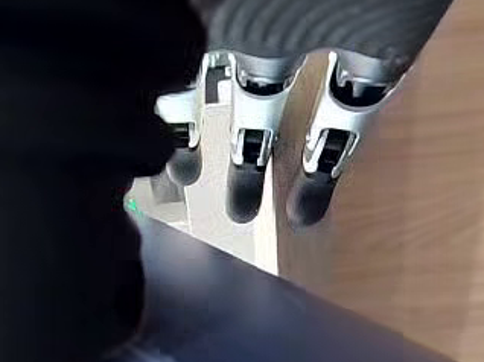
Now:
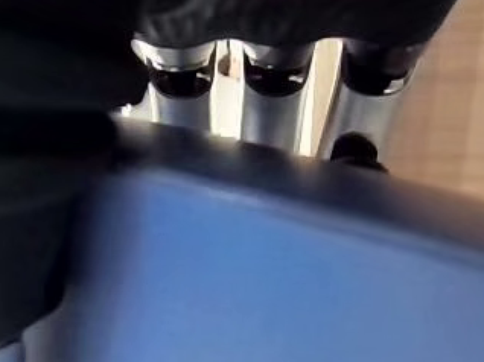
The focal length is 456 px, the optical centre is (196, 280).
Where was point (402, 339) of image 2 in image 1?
out of view
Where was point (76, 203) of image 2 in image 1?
on the gripper
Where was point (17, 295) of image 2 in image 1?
on the gripper
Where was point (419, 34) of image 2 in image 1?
on the gripper
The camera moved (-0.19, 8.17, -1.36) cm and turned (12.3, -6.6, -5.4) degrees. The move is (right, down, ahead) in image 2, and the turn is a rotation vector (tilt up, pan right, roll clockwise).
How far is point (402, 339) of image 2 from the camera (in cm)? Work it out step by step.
Same point in image 1: out of view, so can't triangulate
Estimated depth ≈ 6.7 cm
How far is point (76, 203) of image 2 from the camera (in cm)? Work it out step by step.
Same point in image 1: it moves with the camera, so can't triangulate
Estimated depth ≈ 7.1 cm
